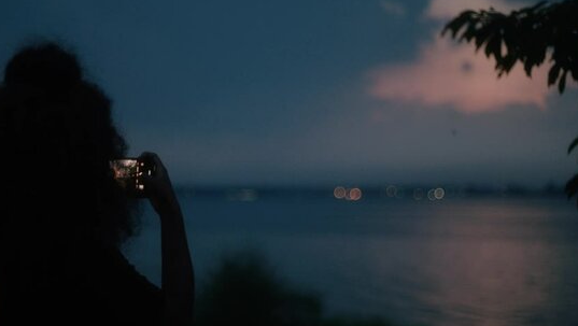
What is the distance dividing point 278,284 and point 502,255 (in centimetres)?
4758

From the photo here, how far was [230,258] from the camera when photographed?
392 inches

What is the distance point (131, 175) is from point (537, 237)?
7555 centimetres

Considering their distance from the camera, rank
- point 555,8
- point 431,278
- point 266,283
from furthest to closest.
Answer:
point 431,278, point 266,283, point 555,8

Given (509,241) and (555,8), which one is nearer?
(555,8)

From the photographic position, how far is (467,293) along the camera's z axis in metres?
33.8

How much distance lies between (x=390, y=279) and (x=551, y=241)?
3323cm

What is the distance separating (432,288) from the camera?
3451 cm

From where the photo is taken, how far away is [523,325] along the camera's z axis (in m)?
24.4

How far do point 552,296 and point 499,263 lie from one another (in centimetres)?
1619

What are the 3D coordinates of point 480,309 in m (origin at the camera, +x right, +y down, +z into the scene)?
(8.06, 6.16, 29.24)

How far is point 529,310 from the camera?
28874mm

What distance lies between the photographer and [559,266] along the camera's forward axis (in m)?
45.3

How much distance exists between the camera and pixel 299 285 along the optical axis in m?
9.80

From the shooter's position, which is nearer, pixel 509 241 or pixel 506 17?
pixel 506 17

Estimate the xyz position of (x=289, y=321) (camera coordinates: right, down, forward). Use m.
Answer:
(0.00, 2.18, 9.53)

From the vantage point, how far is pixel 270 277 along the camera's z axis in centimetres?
970

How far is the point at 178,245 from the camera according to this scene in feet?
6.02

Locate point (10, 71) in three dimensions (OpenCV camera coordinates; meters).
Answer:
(-0.77, -0.25, 1.91)

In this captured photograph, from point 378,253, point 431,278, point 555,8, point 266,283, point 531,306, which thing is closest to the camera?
point 555,8

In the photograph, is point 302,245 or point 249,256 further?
point 302,245

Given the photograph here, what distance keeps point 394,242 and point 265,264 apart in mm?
56180

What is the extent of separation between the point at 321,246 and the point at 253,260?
49.1 metres
